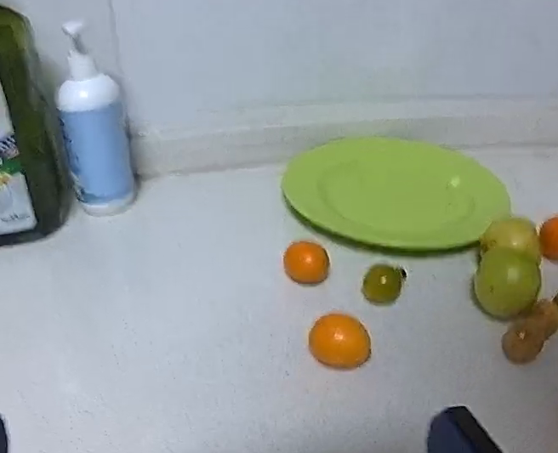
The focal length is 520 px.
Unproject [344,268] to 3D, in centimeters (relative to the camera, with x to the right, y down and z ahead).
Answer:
(5.1, 3.2, 40.9)

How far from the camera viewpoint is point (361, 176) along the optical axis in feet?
1.755

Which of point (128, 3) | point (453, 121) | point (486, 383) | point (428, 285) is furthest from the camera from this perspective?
point (453, 121)

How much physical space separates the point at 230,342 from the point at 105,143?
0.229 meters

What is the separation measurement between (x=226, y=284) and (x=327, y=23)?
0.309 meters

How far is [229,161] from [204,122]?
1.97 inches

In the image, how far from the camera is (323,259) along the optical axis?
38.3 cm

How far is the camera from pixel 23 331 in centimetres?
34.3

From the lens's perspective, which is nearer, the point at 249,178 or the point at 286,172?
the point at 286,172

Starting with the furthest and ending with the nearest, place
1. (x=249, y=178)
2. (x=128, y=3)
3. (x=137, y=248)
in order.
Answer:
(x=249, y=178)
(x=128, y=3)
(x=137, y=248)

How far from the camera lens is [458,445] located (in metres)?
0.097

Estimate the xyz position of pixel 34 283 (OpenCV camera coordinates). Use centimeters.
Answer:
(-20.0, 4.5, 39.4)

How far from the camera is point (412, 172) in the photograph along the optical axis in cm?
54.0

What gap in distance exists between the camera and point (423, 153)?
0.560m

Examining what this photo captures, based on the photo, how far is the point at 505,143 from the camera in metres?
0.629

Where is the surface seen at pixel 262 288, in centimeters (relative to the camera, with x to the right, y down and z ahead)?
(-1.2, 4.6, 38.8)

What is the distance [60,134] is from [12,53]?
108mm

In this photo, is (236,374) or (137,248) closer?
(236,374)

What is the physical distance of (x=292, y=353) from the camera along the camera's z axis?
0.328 m

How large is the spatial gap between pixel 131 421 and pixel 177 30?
387 millimetres

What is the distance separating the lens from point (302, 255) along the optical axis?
0.380 m

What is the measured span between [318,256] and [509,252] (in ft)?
0.455
